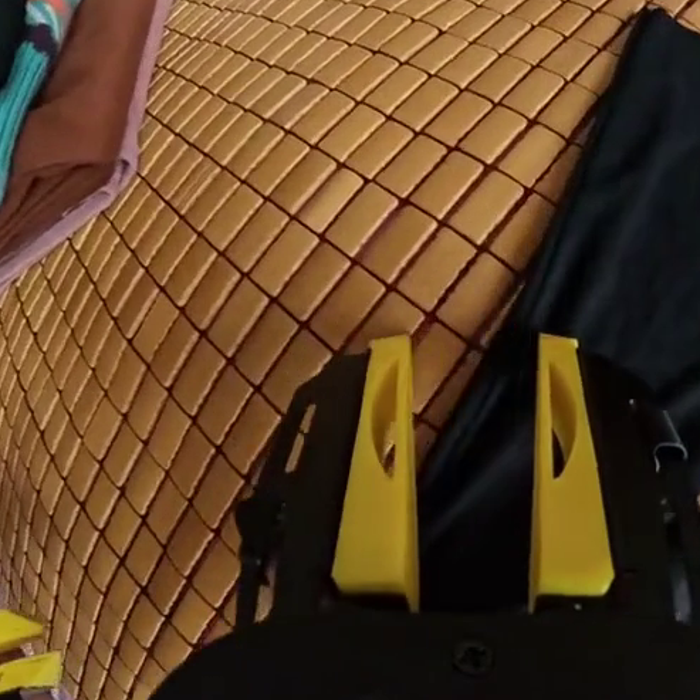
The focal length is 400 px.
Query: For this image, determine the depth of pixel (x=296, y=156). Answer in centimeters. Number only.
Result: 23.5
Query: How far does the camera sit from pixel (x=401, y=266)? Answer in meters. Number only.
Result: 0.198
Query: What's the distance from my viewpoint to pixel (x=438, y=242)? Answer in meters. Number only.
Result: 0.193
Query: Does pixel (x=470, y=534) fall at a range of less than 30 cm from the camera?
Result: yes
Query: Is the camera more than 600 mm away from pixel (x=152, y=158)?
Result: no
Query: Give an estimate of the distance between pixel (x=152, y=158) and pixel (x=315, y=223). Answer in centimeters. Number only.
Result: 17.8
